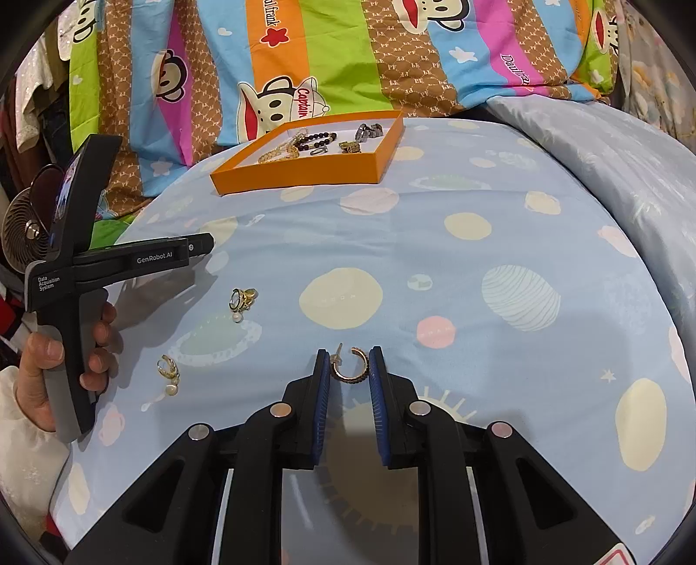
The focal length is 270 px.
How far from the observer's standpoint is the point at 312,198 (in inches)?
9.41

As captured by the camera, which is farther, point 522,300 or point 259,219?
point 259,219

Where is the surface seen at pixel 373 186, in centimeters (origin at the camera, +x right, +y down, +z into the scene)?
(2.2, -9.8, 23.5)

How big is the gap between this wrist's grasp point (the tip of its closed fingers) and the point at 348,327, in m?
0.02

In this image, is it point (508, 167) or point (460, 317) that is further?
point (508, 167)

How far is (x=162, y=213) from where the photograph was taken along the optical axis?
12.90 inches

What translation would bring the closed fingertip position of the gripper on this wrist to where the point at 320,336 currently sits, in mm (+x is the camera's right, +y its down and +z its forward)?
(-16, -14, 11)

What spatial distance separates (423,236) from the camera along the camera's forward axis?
0.582ft

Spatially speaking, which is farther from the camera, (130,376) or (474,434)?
(130,376)

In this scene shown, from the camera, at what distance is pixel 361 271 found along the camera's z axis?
165mm

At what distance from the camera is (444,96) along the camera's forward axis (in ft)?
1.28

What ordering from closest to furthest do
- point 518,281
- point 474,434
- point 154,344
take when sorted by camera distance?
point 474,434 → point 518,281 → point 154,344

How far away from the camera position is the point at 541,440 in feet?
0.26

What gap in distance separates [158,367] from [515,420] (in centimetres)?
20.5

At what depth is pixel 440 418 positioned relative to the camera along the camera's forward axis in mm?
71

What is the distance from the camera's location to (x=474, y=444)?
6.6 centimetres

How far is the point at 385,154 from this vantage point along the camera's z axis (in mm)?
250

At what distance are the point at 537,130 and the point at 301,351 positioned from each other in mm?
401

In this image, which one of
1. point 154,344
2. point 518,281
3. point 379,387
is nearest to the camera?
point 379,387

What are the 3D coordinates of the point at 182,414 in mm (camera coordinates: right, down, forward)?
(-95, 70, 120)

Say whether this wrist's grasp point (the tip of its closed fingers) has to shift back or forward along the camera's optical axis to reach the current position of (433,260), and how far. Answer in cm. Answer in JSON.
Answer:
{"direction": "forward", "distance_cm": 3.2}

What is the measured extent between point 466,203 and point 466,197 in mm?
11

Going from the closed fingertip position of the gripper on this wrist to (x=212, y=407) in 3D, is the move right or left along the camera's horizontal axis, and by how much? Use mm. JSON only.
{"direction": "left", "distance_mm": 75}

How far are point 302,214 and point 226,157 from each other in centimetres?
34.3

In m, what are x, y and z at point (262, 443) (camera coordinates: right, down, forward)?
(-0.023, 0.041, 0.062)

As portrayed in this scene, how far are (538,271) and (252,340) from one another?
0.18m
